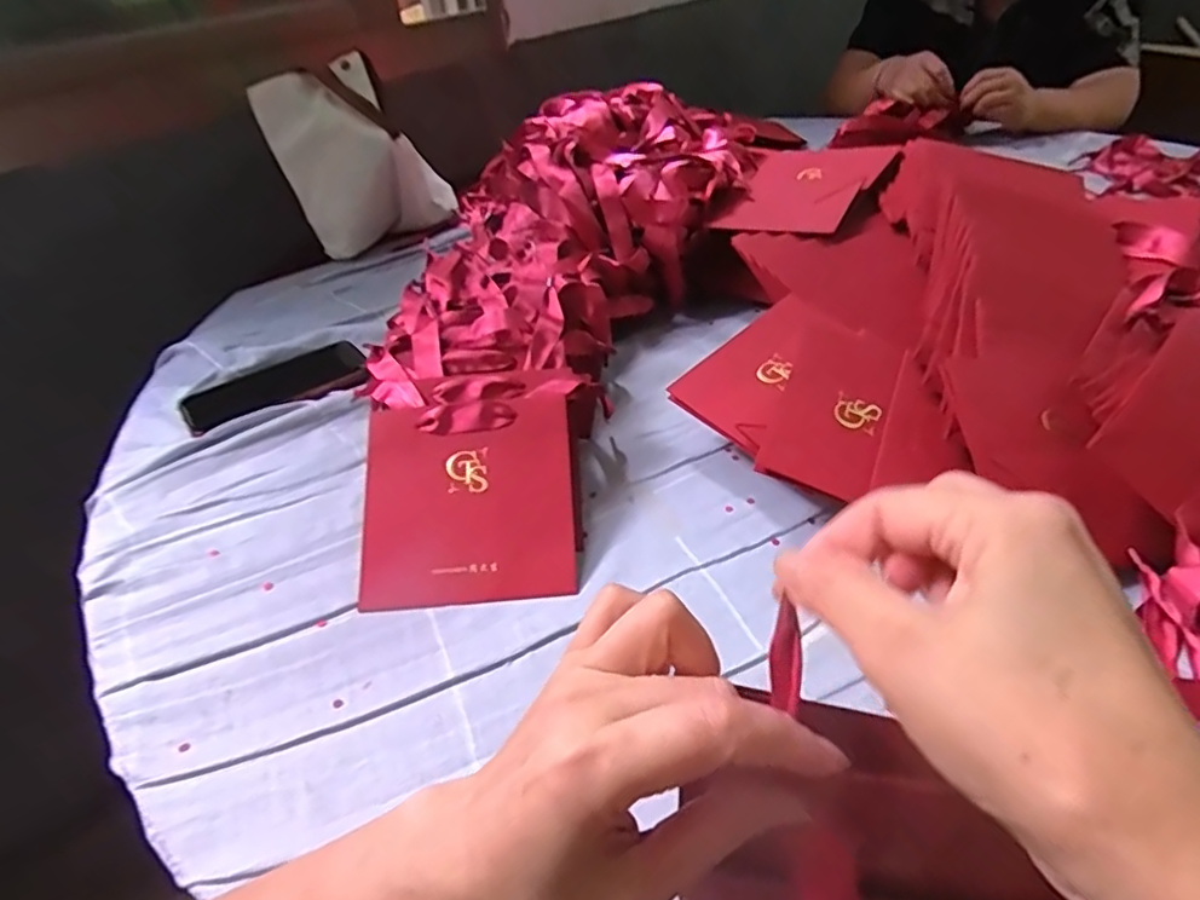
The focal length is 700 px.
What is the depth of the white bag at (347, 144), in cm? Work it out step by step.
Endpoints: (282, 74), (373, 246)
Physical size ≈ 25.0 cm
Size in pixels = sqrt((373 - 282)^2 + (246 - 74)^2) = 195 px
Distance from the camera = focal length * physical size / size in pixels = 700 * 25.0 / 195 = 89.7 cm
